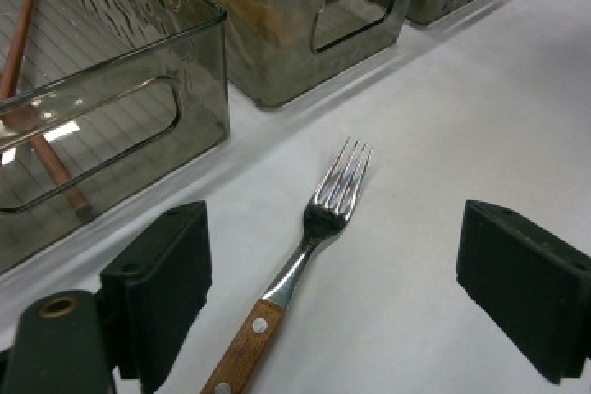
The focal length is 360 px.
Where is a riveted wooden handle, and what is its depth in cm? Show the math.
Pixel: (235, 368)
Edge pixels: (231, 344), (258, 361)
Span in the image = √((258 − 231)² + (361 − 344)²) = 32 px
Actual span ≈ 1.2 cm
Distance from the camera = focal length × actual span / span in the image = 360 × 1.2 / 32 = 13.5 cm
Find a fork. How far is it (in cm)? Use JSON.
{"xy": [329, 209], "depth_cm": 19.5}
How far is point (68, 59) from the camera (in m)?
0.24
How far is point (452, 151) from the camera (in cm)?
23.4
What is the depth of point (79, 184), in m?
0.15
